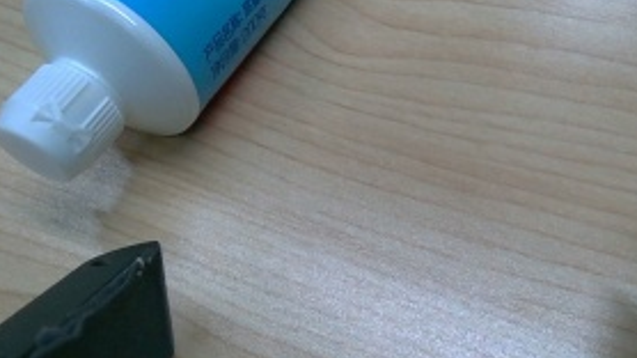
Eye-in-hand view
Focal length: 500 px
Operator: What's the minimum gripper opening that fits around the white cap near (60, 125)?
Robot: 2.0 cm
Operator: How far does the white cap near (60, 125) lie from the point of view of this shot?
Robot: 9.0 cm
